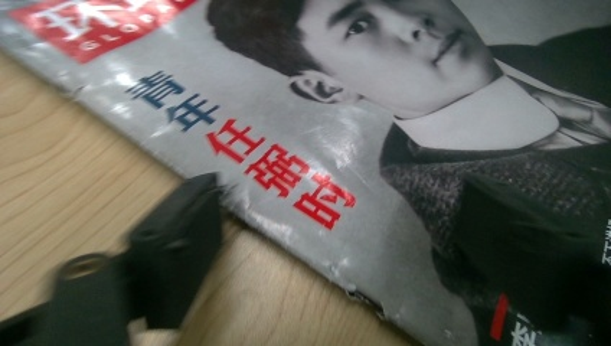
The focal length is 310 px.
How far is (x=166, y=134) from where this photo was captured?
0.11 m

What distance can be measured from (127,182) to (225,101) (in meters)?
0.05

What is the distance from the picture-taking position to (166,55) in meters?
0.13

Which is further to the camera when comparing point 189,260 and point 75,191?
point 75,191

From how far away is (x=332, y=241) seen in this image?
9.8 cm

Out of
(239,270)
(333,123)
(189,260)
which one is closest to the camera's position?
(189,260)

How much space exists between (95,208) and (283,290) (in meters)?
0.07

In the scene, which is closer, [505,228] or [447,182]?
[505,228]

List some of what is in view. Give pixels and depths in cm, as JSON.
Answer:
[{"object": "cover", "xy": [324, 144], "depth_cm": 11.6}]

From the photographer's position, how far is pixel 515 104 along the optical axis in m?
0.14

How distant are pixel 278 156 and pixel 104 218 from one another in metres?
0.06

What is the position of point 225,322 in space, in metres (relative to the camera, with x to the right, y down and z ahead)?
(-0.023, 0.043, 0.089)

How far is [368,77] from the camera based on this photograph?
0.14 metres

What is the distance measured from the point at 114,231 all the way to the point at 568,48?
0.22m

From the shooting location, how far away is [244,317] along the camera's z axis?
9.0 centimetres

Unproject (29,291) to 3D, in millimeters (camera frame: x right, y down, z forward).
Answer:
(-79, 34, 89)

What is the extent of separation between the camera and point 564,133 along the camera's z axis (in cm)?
12.8

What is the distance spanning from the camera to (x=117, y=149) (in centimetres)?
11.5
